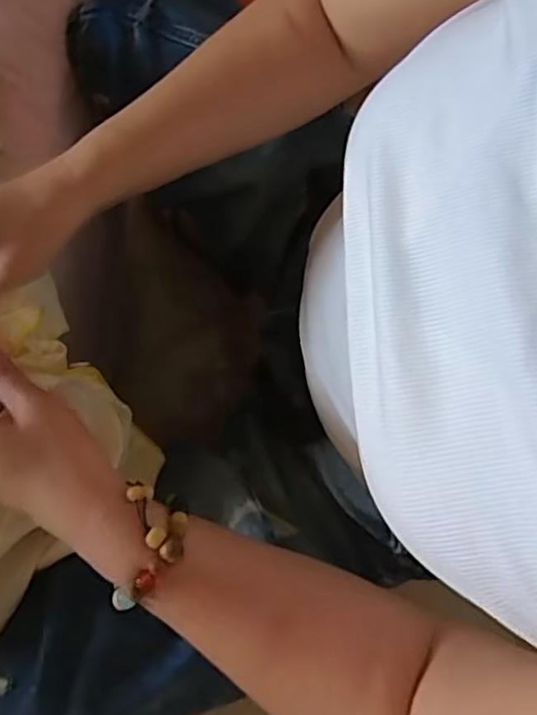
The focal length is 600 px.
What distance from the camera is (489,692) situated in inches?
10.31

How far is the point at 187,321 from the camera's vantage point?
0.92m

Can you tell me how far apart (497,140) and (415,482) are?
121mm

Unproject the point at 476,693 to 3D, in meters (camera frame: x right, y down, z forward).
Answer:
(0.075, 0.123, 0.266)

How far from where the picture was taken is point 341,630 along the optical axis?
30.5cm

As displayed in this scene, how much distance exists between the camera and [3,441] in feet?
0.97

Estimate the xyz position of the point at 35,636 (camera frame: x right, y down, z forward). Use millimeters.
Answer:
(-165, 187, 430)

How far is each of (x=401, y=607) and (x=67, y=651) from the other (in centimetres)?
23.3

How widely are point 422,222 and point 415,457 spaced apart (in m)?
0.08

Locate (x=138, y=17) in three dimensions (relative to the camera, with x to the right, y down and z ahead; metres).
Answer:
(-0.111, -0.288, 0.452)

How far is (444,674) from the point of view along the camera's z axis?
0.963ft

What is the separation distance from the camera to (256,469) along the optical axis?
1.626 feet

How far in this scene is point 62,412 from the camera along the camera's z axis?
1.055 ft

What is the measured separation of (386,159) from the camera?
0.788 ft

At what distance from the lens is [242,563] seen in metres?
0.32
